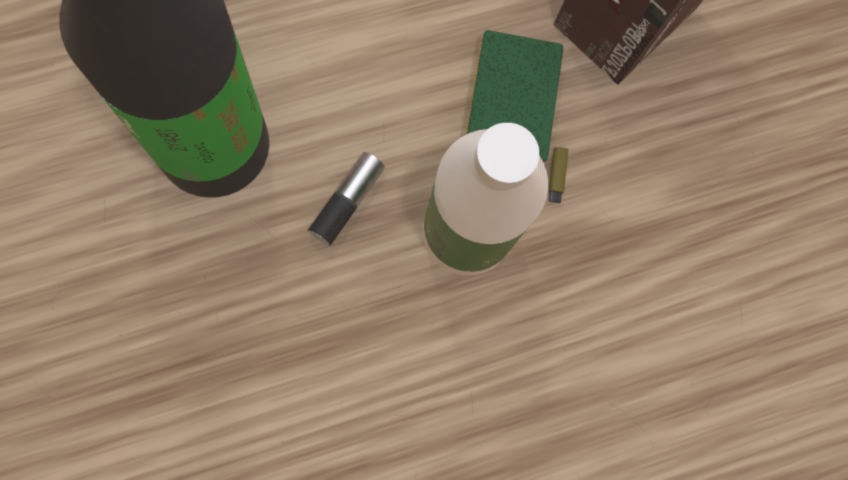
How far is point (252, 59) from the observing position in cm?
59.5

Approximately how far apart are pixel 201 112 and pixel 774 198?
0.396m

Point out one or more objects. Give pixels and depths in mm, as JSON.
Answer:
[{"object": "plug", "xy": [558, 174], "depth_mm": 584}, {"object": "battery", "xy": [346, 198], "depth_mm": 560}]

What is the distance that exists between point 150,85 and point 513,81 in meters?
0.267

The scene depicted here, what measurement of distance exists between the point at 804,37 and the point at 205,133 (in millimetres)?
440

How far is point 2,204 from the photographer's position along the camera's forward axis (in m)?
0.563

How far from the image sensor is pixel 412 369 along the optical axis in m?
0.557

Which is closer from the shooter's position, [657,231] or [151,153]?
[151,153]

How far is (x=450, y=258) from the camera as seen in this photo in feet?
1.756

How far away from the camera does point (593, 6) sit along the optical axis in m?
0.558

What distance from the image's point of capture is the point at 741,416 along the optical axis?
0.565 m

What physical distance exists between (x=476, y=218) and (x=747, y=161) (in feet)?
0.849

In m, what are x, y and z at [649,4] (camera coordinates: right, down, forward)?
(0.135, -0.141, 0.511)

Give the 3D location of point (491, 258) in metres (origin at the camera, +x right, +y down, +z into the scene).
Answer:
(0.041, 0.011, 0.519)

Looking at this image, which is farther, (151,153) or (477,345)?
(477,345)

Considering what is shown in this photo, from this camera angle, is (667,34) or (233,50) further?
(667,34)

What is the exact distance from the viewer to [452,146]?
18.19 inches

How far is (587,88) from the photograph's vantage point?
607 millimetres
